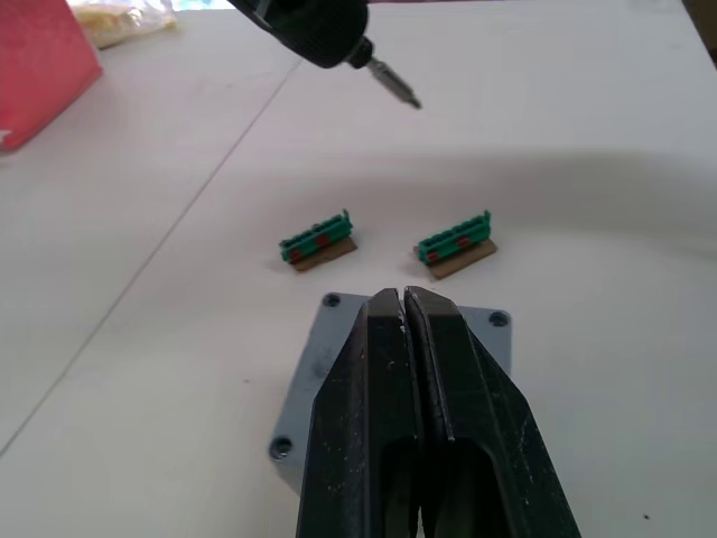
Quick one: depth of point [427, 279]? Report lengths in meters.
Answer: 0.26
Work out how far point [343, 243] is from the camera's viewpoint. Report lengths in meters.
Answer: 0.29
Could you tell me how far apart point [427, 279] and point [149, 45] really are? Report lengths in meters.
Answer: 0.54
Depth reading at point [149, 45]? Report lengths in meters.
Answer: 0.58
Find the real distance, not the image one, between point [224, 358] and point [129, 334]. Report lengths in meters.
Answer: 0.07
